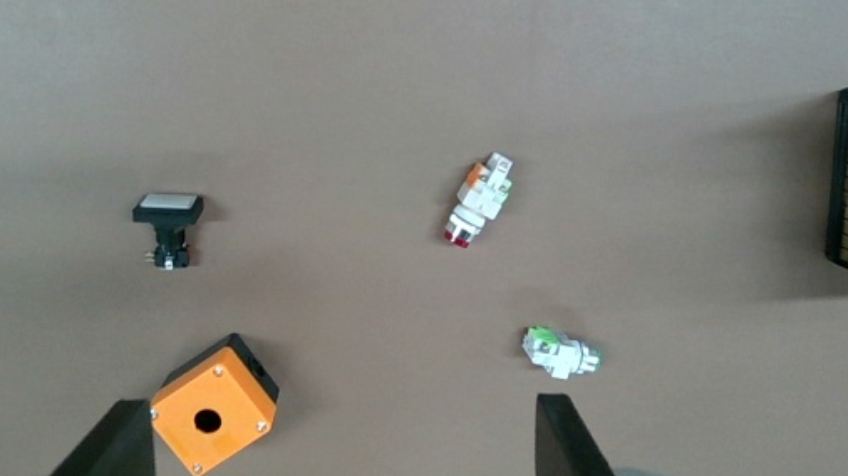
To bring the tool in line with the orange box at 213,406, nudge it left.
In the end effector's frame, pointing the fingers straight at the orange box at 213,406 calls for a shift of 13.0 cm left and 15.9 cm down.
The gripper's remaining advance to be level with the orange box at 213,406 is 33.8 cm.
